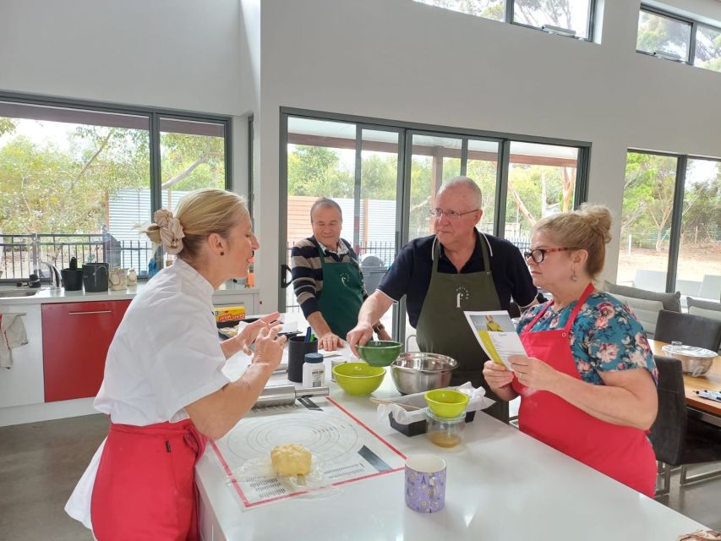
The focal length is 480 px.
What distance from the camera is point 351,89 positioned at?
410 centimetres

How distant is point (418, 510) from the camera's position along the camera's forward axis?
3.42ft

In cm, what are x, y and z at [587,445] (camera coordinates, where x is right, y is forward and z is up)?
(66, 138, -51)

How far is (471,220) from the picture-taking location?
2094mm

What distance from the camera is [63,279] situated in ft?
12.0

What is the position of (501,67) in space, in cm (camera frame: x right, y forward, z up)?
(142, 479, 205)

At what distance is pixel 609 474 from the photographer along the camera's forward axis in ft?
4.45

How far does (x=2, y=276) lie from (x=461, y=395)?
4009 mm

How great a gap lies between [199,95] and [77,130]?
1.02m

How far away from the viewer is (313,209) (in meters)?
2.83

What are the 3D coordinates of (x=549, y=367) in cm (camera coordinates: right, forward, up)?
(53, 132, -27)

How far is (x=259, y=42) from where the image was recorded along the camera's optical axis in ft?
12.2

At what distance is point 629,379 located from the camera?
128 cm

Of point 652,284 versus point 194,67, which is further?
point 652,284

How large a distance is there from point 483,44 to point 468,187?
3.28 m

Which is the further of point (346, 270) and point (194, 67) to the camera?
point (194, 67)

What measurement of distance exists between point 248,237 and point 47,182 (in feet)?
11.2

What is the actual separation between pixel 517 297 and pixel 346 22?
301 centimetres

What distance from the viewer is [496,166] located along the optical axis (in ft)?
16.6

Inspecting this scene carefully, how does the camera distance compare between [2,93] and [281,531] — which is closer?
[281,531]

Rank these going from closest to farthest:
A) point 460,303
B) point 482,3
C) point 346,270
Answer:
point 460,303, point 346,270, point 482,3

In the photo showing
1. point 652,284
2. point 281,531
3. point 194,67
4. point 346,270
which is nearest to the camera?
point 281,531

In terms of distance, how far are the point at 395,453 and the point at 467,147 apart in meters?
4.05
